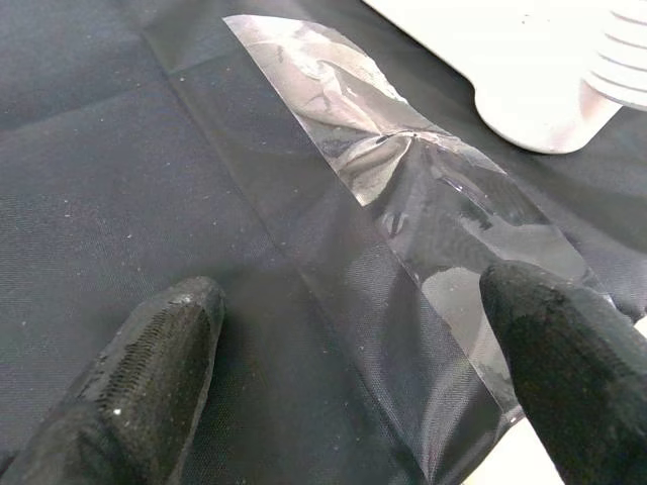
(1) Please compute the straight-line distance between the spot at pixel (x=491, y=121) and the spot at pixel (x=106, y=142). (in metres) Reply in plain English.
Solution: About 0.153m apart.
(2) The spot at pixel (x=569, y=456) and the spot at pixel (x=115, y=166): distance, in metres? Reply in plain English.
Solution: Roughly 0.144m.
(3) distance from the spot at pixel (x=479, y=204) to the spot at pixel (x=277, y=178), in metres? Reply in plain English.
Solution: Around 0.073m.
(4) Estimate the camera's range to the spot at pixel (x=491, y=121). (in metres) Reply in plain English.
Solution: About 0.176m.
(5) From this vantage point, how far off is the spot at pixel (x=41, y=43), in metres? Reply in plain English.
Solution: About 0.166m from the camera.
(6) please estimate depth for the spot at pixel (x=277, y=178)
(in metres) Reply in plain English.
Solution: It's about 0.144m away.
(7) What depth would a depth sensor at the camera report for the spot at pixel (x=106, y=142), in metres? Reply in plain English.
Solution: It's 0.143m away.
